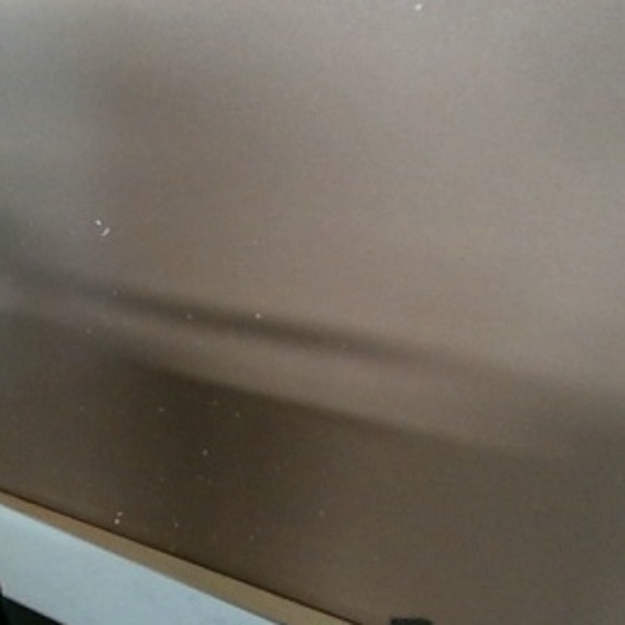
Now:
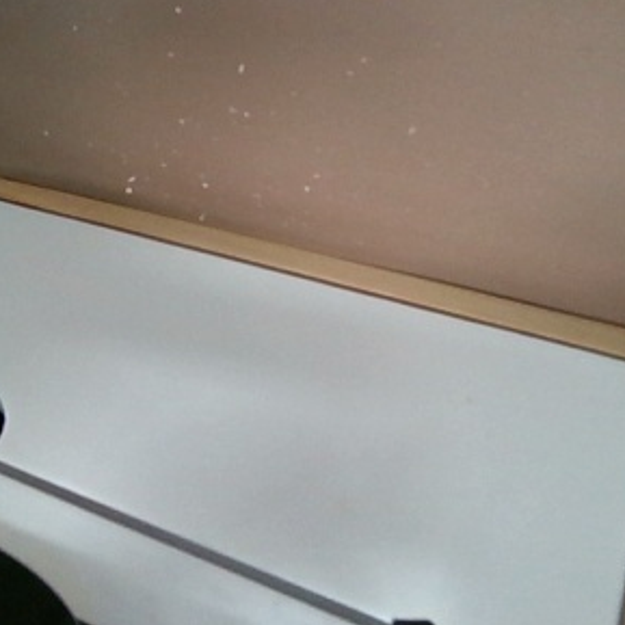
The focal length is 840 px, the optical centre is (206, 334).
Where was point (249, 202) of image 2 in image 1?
[209, 555]
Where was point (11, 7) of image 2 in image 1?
[39, 400]
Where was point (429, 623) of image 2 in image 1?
on the gripper
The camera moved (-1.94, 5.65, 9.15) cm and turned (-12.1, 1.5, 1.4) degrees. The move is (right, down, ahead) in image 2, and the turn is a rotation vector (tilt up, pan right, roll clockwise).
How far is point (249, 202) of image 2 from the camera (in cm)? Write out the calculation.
Match in image 1: (209, 555)
Lens distortion: small
With the camera's turn undone = (209, 555) rotated by (12.1, -1.5, -1.4) degrees = (190, 373)
Parallax in y = 373 - 202 = 171 px
Pixels from centre = 373 - 334 = 39 px
Depth = (focal length * move down - pixels from centre * move ahead) / parallax = (840 * 5.65 - 39 * 9.15) / 171 = (4746 - 356.85) / 171 = 4389.15 / 171 = 25.7 cm
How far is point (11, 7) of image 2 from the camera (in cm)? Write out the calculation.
Match in image 1: (39, 400)
Lens distortion: small
With the camera's turn undone = (39, 400) rotated by (12.1, -1.5, -1.4) degrees = (14, 226)
Parallax in y = 226 - 7 = 219 px
Pixels from centre = 226 - 334 = -108 px
Depth = (focal length * move down - pixels from centre * move ahead) / parallax = (840 * 5.65 - (-108) * 9.15) / 219 = (4746 - (-988.2)) / 219 = 5734.2 / 219 = 26.2 cm
